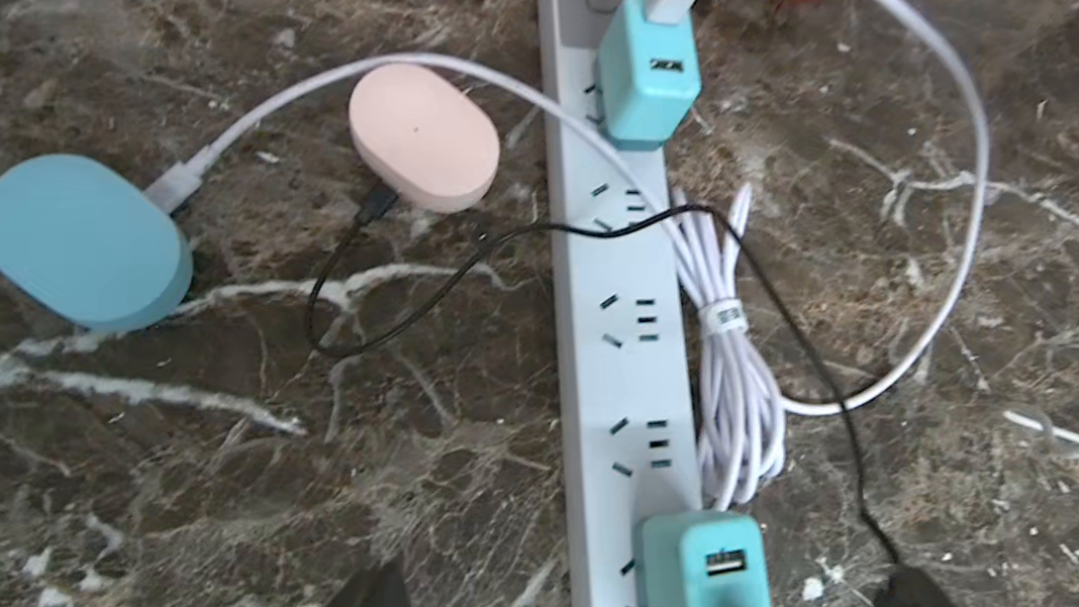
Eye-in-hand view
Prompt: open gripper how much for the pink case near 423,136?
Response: approximately 4.4 cm

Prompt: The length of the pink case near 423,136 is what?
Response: approximately 6.2 cm

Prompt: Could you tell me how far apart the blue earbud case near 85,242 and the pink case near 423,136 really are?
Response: approximately 10.8 cm

